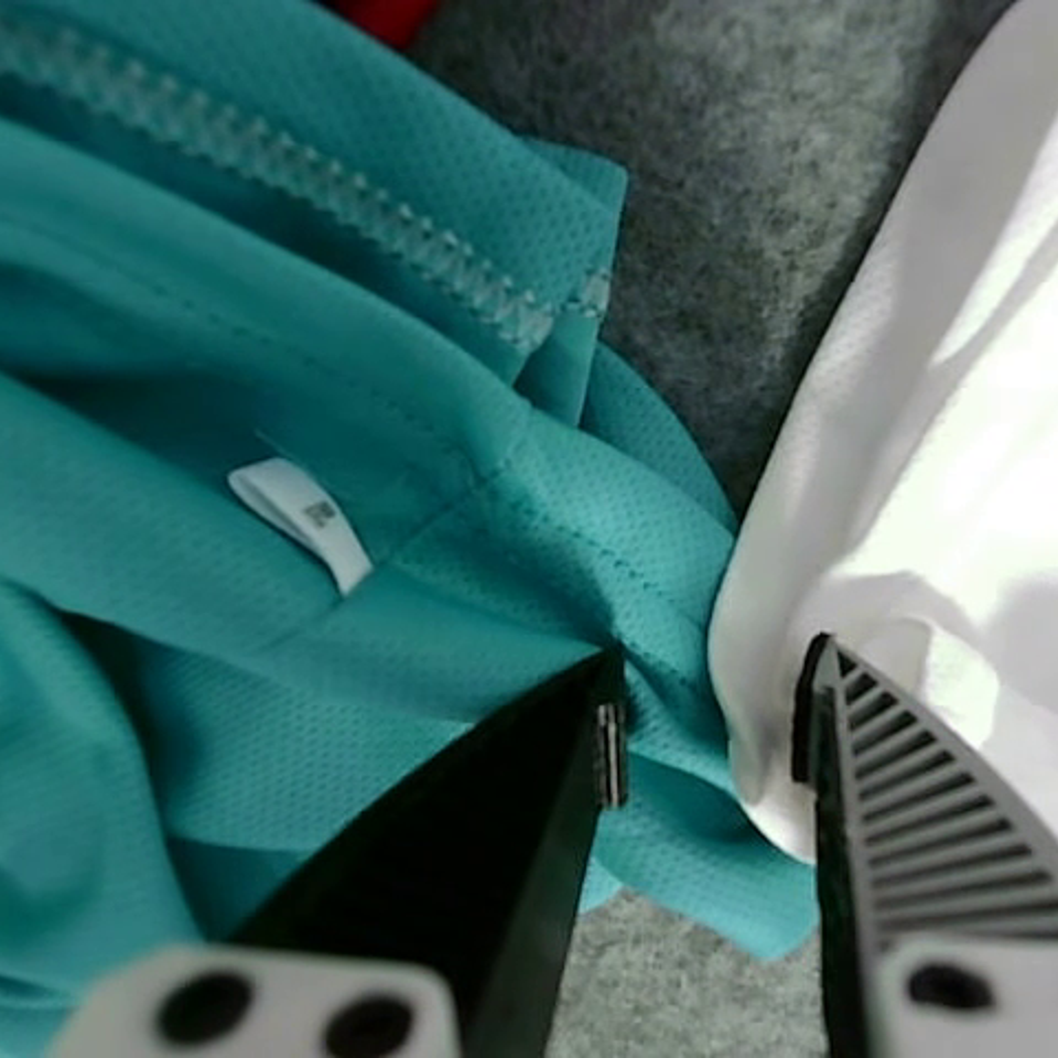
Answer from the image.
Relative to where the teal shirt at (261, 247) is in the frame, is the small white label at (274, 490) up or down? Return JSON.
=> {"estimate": "down"}
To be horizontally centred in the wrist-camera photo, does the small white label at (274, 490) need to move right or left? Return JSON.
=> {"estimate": "right"}
